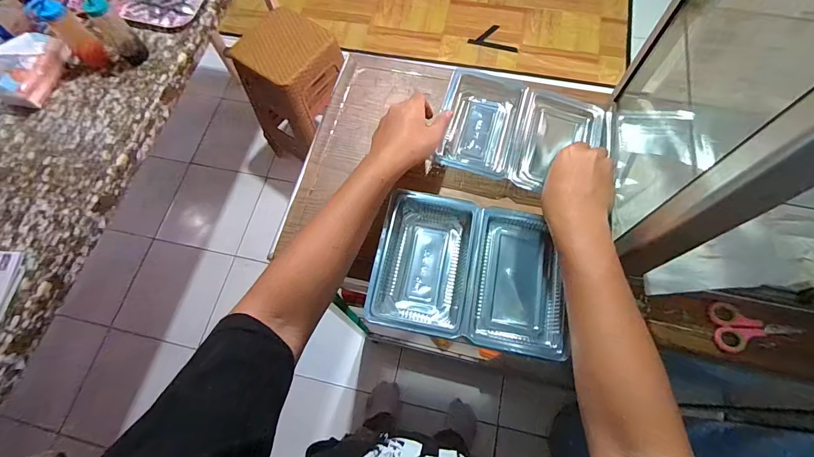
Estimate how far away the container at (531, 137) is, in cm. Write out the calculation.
Edges: (444, 97), (602, 145)
Physical size ~ 25.6 cm
Apparent size = sqrt((602 - 444)**2 + (145 - 97)**2) = 165 px
Focal length ~ 390 px
Distance = focal length * physical size / apparent size = 390 * 25.6 / 165 = 60.5 cm
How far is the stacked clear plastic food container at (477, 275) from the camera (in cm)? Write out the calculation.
Edges: (370, 274), (565, 312)
Physical size ~ 26.0 cm
Apparent size = sqrt((565 - 370)**2 + (312 - 274)**2) = 199 px
Distance = focal length * physical size / apparent size = 390 * 26.0 / 199 = 51.0 cm
